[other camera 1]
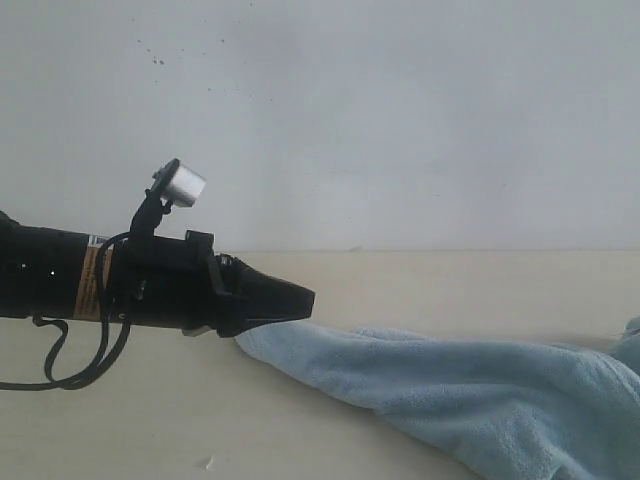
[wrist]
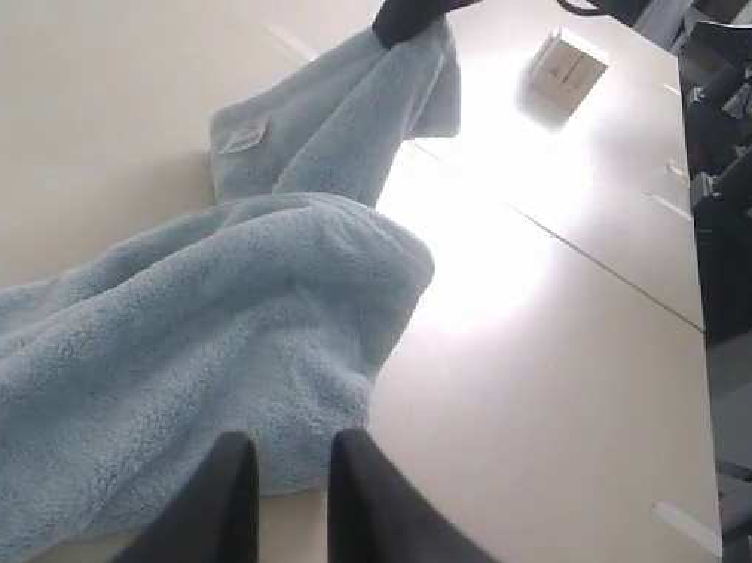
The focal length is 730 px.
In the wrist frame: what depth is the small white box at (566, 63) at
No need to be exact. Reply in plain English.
Approximately 1041 mm.
